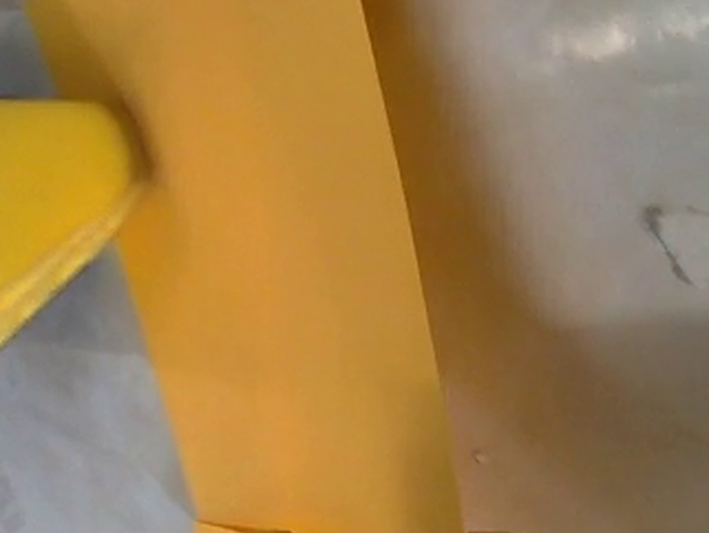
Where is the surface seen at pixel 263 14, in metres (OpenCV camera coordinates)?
(-0.011, -0.031, 0.108)

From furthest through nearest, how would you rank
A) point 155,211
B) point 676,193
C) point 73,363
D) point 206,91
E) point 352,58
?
1. point 73,363
2. point 155,211
3. point 206,91
4. point 352,58
5. point 676,193

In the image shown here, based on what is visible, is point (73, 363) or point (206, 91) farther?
point (73, 363)

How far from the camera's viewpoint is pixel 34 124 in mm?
130

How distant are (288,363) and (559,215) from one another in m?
0.057

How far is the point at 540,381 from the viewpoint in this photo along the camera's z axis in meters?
0.096

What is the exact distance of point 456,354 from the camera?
10.5cm

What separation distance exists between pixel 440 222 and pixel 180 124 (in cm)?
5.2

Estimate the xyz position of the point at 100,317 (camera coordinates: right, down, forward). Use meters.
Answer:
(-0.055, 0.011, 0.188)

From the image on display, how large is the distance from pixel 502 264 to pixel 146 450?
12.3 centimetres

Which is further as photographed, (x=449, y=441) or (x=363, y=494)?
(x=363, y=494)

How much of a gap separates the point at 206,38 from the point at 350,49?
30mm

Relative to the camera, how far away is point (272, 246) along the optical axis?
12.3cm

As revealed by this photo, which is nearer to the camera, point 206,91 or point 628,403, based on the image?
point 628,403

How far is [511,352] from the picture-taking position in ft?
0.321

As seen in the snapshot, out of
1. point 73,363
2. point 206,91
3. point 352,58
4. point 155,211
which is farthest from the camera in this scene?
point 73,363

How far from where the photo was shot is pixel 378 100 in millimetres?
97

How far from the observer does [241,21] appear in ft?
0.367

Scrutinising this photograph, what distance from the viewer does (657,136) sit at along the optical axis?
0.246 feet

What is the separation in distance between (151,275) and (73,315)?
0.051 m

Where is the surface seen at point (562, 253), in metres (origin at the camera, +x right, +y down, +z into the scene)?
(0.021, -0.001, 0.088)

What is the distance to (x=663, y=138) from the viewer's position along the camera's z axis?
0.245 ft

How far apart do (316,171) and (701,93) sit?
2.02 inches
